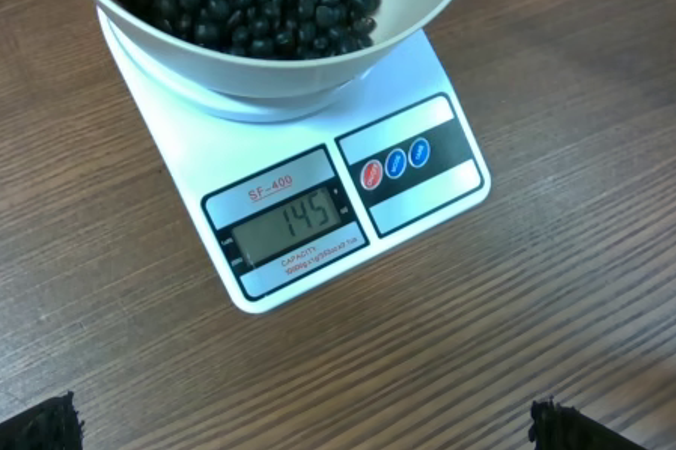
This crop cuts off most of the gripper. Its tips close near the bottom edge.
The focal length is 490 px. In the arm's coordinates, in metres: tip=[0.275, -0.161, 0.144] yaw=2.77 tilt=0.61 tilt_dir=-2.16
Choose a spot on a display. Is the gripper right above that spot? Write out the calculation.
Display: at (294, 232)
Going straight down, the gripper lands at: (270, 363)
Offset right in the picture ≈ 0.009 m
Offset up in the picture ≈ 0.064 m
Picture right, in the arm's axes = (cos(yaw), sin(yaw)) = (cos(2.77), sin(2.77)) = (-0.932, 0.363)
Picture up, in the arm's axes = (-sin(yaw), cos(yaw)) = (-0.363, -0.932)
Move = offset right × picture right + offset up × picture up = 0.009 × (-0.932, 0.363) + 0.064 × (-0.363, -0.932) = (-0.032, -0.056) m
Goal = tip + move = (0.275, -0.161) + (-0.032, -0.056) = (0.243, -0.217) m
Distance to move = √((-0.032)² + (-0.056)²) = 0.064 m
Lined up (within 0.02 m)? 0.064 ≥ 0.02, so no
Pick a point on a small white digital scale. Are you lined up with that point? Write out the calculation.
Small white digital scale: at (429, 110)
Going straight down, the gripper lands at: (270, 363)
Offset right in the picture ≈ 0.079 m
Offset up in the picture ≈ 0.131 m
Picture right, in the arm's axes = (cos(yaw), sin(yaw)) = (cos(2.77), sin(2.77)) = (-0.932, 0.363)
Picture up, in the arm's axes = (-sin(yaw), cos(yaw)) = (-0.363, -0.932)
Move = offset right × picture right + offset up × picture up = 0.079 × (-0.932, 0.363) + 0.131 × (-0.363, -0.932) = (-0.121, -0.093) m
Goal = tip + move = (0.275, -0.161) + (-0.121, -0.093) = (0.154, -0.254) m
Distance to move = √((-0.121)² + (-0.093)²) = 0.153 m
Lined up (within 0.02 m)? 0.153 ≥ 0.02, so no
